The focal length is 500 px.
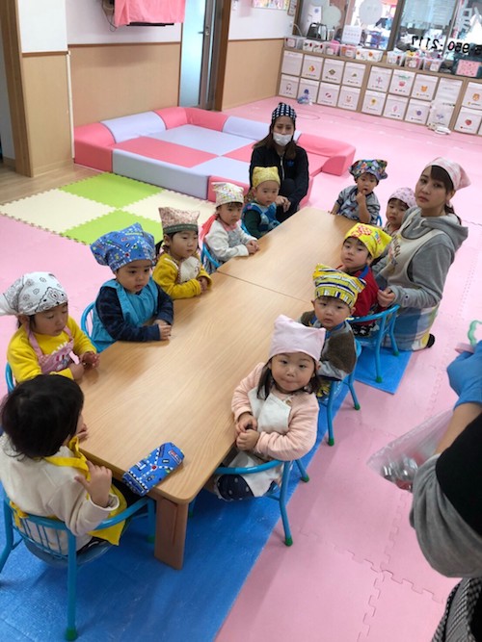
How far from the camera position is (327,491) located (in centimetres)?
231

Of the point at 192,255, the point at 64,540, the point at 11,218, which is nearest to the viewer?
the point at 64,540

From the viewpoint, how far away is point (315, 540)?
2088mm

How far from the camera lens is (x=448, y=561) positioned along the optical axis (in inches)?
35.1

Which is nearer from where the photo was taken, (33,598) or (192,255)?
(33,598)

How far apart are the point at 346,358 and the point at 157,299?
879mm

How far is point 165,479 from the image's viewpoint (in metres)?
1.52

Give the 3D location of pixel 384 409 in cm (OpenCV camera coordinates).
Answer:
(83, 51, 287)

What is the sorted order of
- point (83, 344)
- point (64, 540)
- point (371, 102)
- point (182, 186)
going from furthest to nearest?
1. point (371, 102)
2. point (182, 186)
3. point (83, 344)
4. point (64, 540)

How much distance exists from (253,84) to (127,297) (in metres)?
8.67

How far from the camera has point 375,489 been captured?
2.36 m

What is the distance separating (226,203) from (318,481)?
158cm

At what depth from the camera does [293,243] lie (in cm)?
317

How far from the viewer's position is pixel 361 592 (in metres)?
1.92

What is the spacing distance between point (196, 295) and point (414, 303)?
1223 mm

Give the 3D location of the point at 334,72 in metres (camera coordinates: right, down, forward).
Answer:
(1.84, -4.91, 9.84)

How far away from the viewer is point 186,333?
2162 mm

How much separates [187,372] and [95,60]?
5256 mm

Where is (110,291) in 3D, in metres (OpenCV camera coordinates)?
(-0.54, -0.12, 2.07)

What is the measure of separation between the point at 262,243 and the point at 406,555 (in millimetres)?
1890

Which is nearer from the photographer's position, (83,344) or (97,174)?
(83,344)

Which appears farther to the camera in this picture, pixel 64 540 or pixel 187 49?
pixel 187 49

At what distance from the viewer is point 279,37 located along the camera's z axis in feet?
32.0
